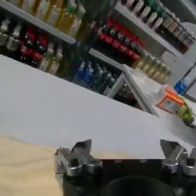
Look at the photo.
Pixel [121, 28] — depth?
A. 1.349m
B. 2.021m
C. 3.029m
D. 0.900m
A
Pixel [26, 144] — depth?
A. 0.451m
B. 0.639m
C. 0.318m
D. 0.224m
C
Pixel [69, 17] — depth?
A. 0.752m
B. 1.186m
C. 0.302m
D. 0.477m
B
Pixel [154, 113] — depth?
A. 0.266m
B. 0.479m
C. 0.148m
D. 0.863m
D
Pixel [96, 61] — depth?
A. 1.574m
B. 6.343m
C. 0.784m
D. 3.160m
A
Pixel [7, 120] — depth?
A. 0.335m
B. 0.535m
A
